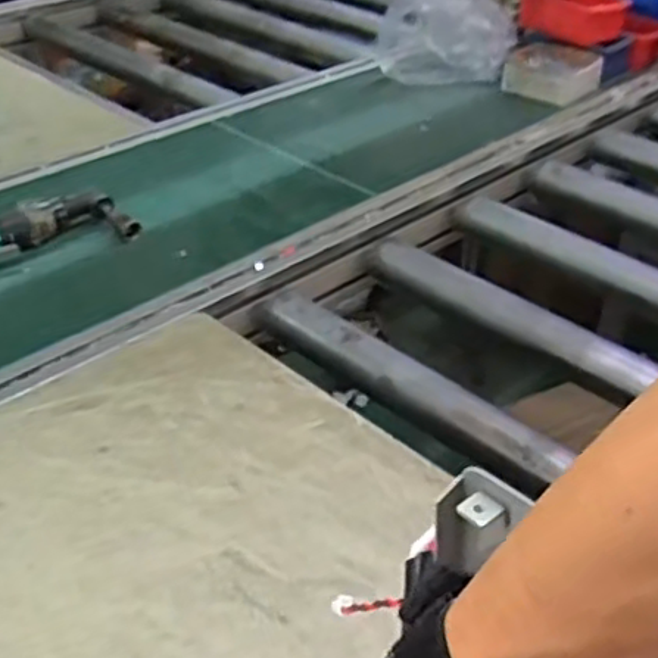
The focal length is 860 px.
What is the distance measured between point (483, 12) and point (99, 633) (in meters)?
1.117

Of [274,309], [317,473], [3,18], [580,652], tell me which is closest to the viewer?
[580,652]

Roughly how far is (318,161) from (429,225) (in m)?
0.168

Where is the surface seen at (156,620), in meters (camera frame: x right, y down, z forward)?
(-0.104, 0.176, 0.513)

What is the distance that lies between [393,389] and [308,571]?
0.237 meters

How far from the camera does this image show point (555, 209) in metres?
1.129

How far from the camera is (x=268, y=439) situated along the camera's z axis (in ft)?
2.118

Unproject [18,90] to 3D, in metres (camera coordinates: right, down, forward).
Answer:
(-0.441, -0.338, 1.244)

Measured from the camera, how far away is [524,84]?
1261mm

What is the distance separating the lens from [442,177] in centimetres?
103.5

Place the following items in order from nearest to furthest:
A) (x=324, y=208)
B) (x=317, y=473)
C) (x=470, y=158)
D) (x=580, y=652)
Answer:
(x=580, y=652), (x=317, y=473), (x=324, y=208), (x=470, y=158)

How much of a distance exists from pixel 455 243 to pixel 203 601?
62.2 centimetres

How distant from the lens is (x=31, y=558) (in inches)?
21.66

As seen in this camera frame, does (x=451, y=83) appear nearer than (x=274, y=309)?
No

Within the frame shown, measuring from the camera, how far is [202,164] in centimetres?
103.8

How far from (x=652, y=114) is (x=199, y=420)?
3.074 feet

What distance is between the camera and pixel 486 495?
0.276 m

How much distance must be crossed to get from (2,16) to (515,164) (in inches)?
41.80

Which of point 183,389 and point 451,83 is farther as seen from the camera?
point 451,83

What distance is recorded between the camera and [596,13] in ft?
4.266

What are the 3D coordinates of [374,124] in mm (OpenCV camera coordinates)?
(62, -276, 1174)

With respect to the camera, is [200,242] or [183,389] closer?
[183,389]

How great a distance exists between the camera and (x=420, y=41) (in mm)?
1336
